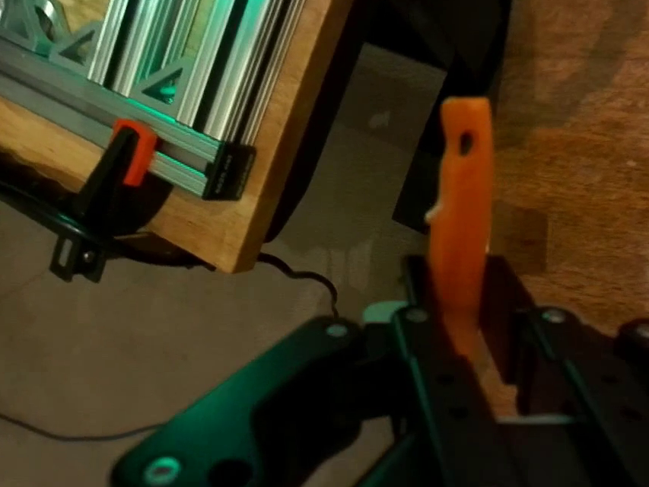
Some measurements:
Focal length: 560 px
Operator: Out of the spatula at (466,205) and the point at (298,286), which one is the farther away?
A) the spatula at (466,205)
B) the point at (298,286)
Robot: B) the point at (298,286)
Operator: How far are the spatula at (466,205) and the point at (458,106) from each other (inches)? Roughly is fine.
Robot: 1 in
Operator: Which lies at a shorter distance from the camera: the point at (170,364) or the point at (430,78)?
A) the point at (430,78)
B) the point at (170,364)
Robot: A) the point at (430,78)
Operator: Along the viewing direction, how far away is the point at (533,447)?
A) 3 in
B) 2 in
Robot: A) 3 in
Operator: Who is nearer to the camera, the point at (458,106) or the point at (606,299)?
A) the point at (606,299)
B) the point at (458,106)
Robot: B) the point at (458,106)
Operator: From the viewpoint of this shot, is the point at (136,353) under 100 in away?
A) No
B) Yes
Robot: B) Yes
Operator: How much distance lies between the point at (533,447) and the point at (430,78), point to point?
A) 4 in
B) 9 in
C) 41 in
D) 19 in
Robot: C) 41 in
